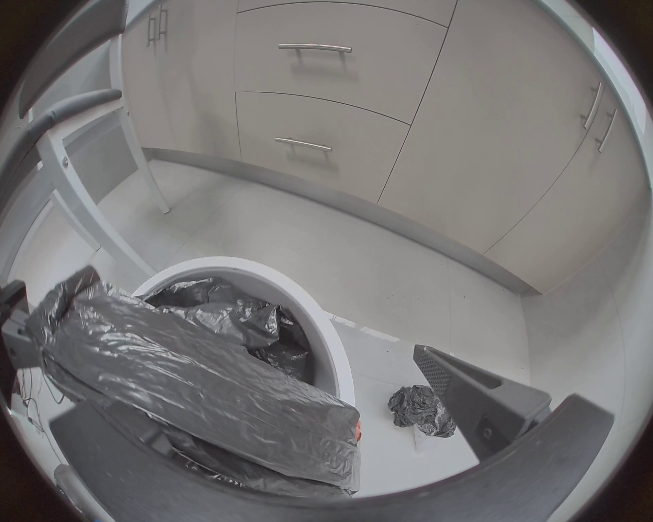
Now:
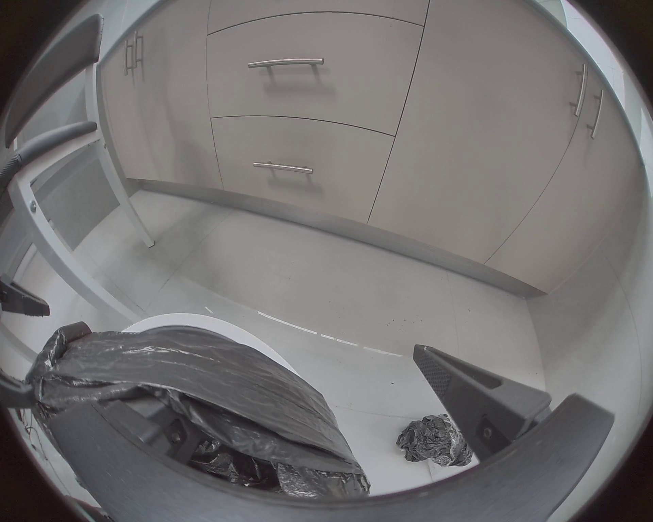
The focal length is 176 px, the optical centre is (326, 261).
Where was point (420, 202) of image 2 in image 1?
[428, 189]
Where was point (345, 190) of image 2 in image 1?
[359, 171]
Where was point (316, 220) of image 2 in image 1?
[328, 197]
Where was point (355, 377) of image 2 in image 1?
[354, 342]
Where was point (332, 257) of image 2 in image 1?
[341, 233]
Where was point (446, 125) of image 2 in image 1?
[459, 120]
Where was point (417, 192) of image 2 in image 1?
[426, 179]
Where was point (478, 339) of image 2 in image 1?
[470, 325]
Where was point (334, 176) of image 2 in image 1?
[350, 157]
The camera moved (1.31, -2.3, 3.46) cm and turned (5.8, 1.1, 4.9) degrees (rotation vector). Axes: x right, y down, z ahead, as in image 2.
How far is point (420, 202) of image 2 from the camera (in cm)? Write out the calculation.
In image 1: (428, 189)
Lens distortion: too large to triangulate
Depth ≈ 36.3 cm
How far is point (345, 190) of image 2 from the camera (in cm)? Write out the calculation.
In image 1: (359, 171)
Lens distortion: too large to triangulate
Depth ≈ 39.9 cm
